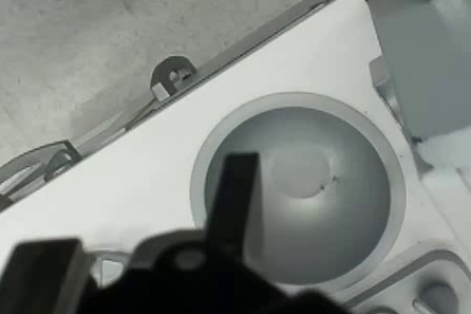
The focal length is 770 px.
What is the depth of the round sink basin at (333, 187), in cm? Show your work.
Real span ≈ 16.7 cm
Edges: (220, 122), (386, 252)
Apparent span = √((386 - 220)² + (252 - 122)²) = 211 px
Depth = focal length × real span / apparent span = 770 × 16.7 / 211 = 60.9 cm
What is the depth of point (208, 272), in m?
0.111
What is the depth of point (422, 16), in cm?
31.7
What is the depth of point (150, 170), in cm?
60.2
